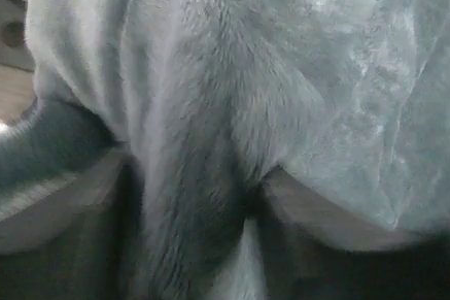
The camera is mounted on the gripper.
So how far away from us is the fleece at 277,27 in this picture in mm?
126
How far left/right must the TCP travel to sit in line with the fleece at 277,27 in mm? Positive means left.
-25
